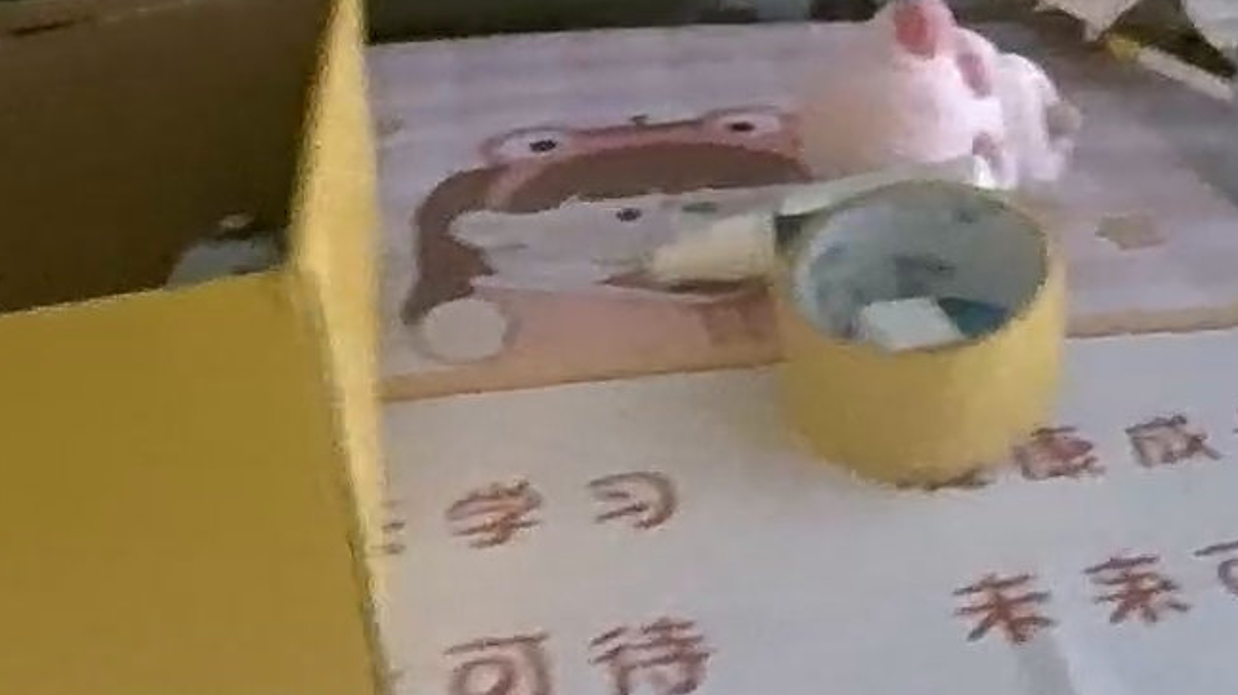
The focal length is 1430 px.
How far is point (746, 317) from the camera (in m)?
0.477
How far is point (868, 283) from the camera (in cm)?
44.5
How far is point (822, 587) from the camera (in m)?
0.360
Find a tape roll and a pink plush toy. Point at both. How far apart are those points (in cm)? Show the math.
Tape roll: pixel (875, 409), depth ~ 38.6 cm
Pink plush toy: pixel (917, 90), depth ~ 48.1 cm
Difference across the image ~ 11.8 cm
Depth difference = 48.1 - 38.6 = 9.5 cm
Distance = sqrt(difference across the image**2 + depth difference**2) = sqrt(11.8**2 + 9.5**2) = 15.1 cm
